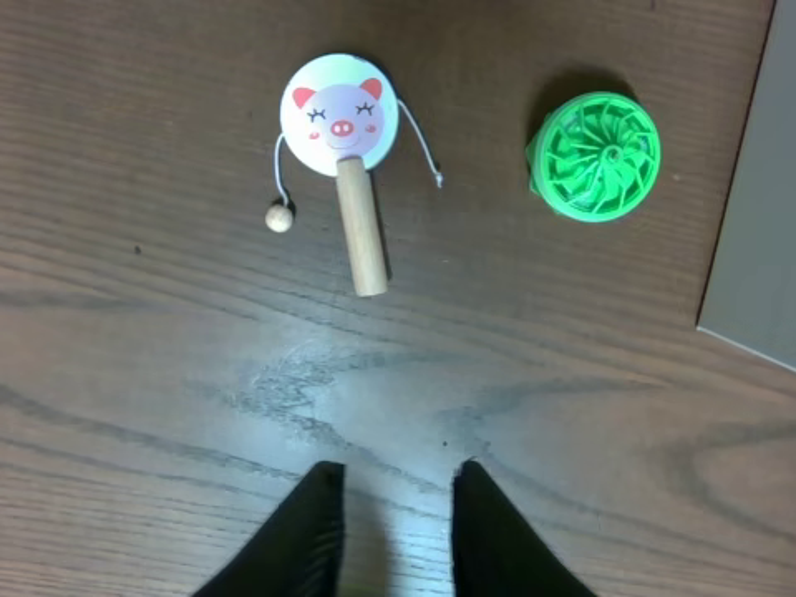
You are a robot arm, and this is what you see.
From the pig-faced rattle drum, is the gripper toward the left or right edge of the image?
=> right
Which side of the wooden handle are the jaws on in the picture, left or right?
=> right
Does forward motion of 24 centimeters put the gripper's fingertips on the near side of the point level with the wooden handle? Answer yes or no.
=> no
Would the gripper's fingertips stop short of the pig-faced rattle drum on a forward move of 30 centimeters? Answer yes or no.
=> no
